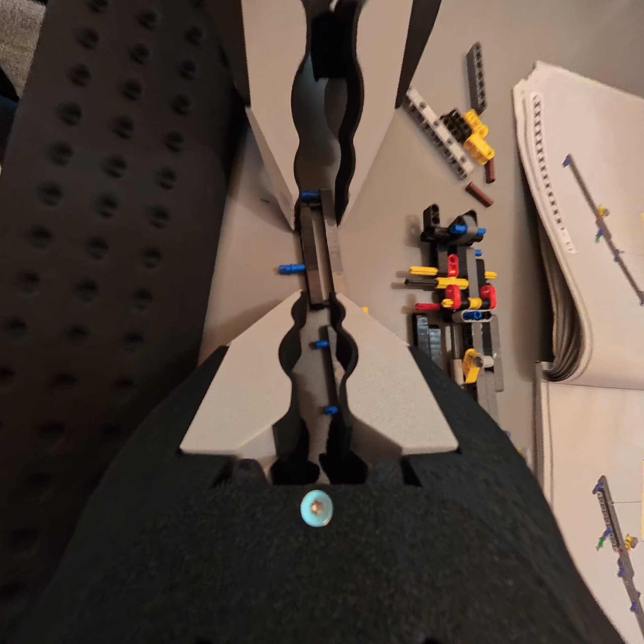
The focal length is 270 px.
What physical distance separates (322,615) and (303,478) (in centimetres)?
13.2

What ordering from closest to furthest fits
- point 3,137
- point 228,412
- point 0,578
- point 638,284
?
point 228,412
point 0,578
point 3,137
point 638,284

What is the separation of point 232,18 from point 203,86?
61mm

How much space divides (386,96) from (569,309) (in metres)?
0.18

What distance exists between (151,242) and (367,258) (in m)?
0.13

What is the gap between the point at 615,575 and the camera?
0.20 meters

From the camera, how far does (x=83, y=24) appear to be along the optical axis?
5.47 inches

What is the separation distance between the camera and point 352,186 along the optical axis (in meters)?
0.15

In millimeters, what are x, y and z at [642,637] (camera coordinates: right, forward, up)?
(230, 194, -226)

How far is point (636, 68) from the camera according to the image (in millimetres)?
256

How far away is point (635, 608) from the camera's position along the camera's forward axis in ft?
0.64

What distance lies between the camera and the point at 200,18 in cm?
15.2

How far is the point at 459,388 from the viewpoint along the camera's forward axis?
3.12 inches

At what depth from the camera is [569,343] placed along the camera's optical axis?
185 millimetres

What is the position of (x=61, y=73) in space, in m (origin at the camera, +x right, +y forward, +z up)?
(-0.130, 0.135, 0.124)

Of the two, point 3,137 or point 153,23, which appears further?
point 3,137

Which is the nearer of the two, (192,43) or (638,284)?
(192,43)
